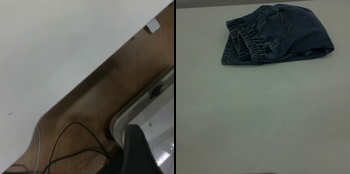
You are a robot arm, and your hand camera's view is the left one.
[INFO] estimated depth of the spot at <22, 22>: 0.347 m
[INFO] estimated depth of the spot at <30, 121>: 0.325 m
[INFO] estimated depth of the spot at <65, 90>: 0.332 m
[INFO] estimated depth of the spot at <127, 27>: 0.346 m
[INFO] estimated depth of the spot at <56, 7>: 0.350 m
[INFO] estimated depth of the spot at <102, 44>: 0.342 m
